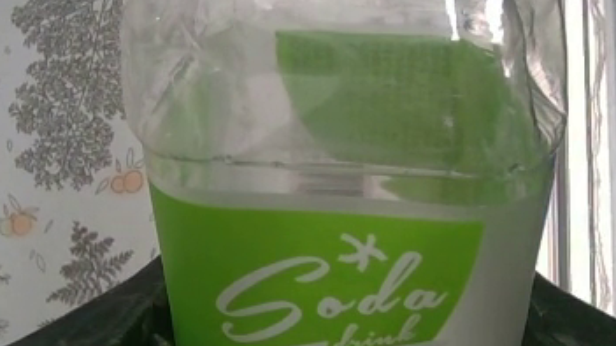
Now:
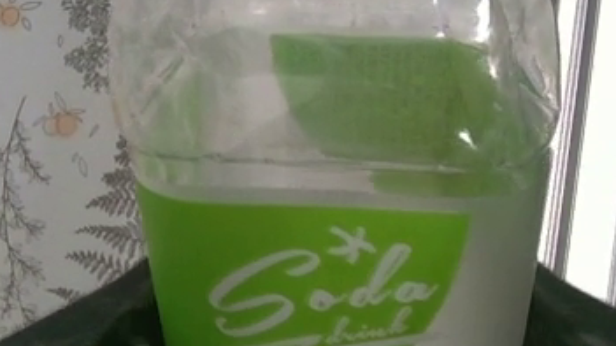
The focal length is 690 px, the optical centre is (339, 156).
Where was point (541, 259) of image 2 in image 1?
hidden
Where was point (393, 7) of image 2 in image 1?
moved
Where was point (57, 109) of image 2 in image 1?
[11, 210]
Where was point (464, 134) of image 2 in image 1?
moved
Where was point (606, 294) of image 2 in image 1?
hidden
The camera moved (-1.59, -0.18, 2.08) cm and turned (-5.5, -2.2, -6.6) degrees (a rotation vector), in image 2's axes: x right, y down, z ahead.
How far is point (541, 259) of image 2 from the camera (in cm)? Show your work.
Same point in image 1: hidden, so can't triangulate
Depth by eye ≈ 31.2 cm
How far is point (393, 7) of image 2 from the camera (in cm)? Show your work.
Same point in image 1: it moved, so can't triangulate
Depth by eye ≈ 7.3 cm
